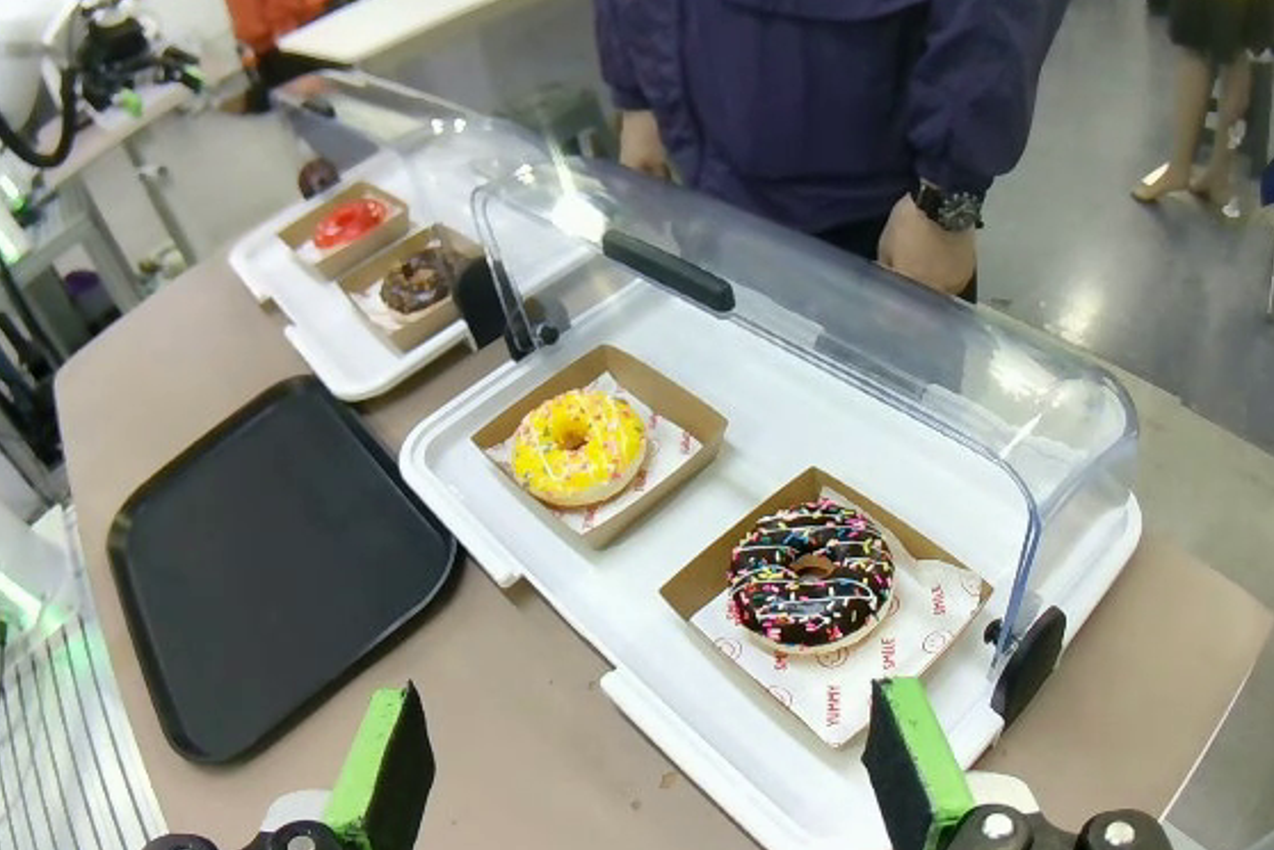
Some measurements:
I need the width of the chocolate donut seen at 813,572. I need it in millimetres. 92
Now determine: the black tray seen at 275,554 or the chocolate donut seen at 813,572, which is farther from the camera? black tray
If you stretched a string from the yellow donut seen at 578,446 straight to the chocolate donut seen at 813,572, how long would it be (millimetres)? 202
